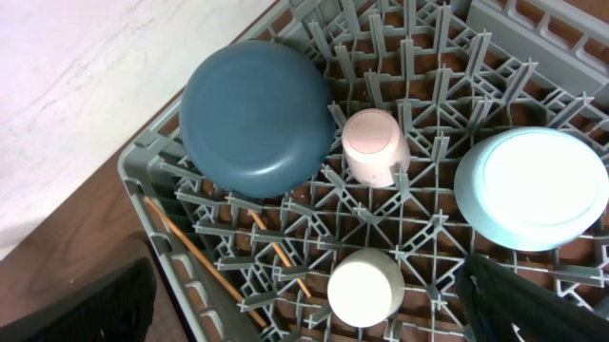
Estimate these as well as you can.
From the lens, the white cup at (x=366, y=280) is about 273 mm away.
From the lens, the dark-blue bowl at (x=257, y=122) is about 351 mm away.
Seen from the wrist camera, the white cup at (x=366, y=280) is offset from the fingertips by 57 mm to the right.
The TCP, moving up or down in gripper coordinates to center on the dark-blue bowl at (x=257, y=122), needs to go 25 mm down.
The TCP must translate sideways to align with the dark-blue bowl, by 52 mm to the left.
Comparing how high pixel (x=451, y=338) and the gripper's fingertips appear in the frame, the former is lower.
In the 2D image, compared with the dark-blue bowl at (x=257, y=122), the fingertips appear lower.
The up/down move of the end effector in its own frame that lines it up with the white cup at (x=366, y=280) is 132 mm down.
